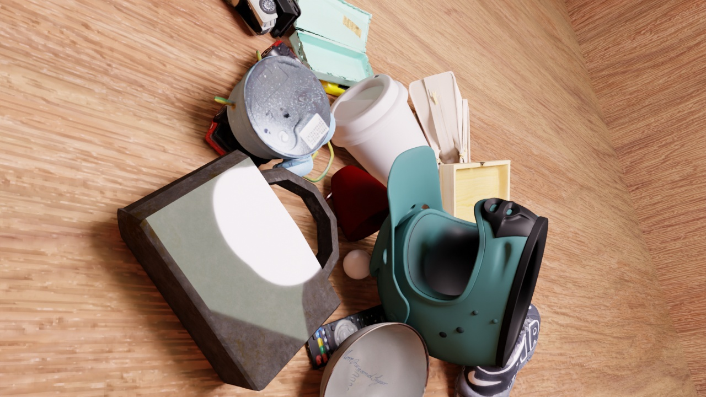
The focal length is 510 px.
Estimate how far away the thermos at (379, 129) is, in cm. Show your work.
Edges: (361, 80), (427, 145)
Actual size across the line of sight ≈ 14.3 cm
Apparent size = sqrt((427 - 361)^2 + (145 - 80)^2) = 93 px
Distance = focal length * actual size / apparent size = 510 * 14.3 / 93 = 78.4 cm
